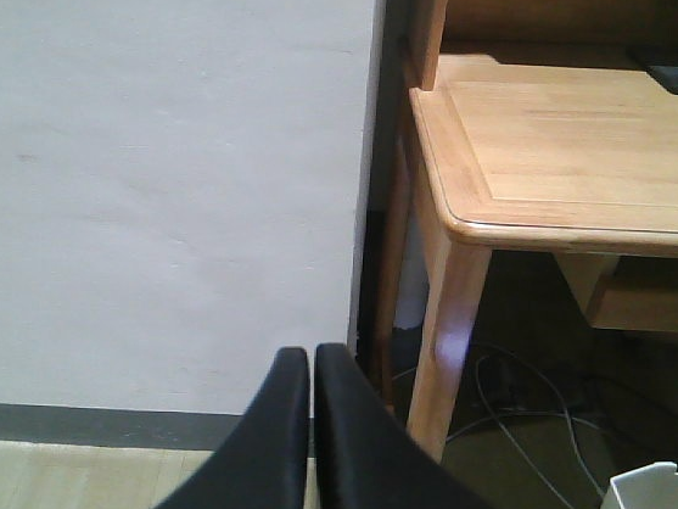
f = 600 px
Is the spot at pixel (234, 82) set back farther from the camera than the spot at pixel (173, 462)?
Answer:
no
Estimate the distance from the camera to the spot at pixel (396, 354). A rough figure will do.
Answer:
Roughly 132 cm from the viewpoint.
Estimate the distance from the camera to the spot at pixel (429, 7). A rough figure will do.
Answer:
Roughly 70 cm from the viewpoint.
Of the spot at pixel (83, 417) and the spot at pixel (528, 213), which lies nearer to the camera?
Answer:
The spot at pixel (528, 213) is closer.
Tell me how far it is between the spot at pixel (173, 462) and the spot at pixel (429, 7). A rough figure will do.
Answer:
About 90 cm.
